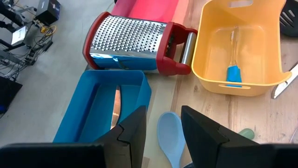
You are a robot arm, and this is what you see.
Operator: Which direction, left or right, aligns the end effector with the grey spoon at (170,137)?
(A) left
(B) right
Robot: (B)
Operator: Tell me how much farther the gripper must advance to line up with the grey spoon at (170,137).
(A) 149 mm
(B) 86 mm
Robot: (A)
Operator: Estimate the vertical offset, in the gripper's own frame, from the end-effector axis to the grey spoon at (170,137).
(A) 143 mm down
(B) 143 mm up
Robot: (A)
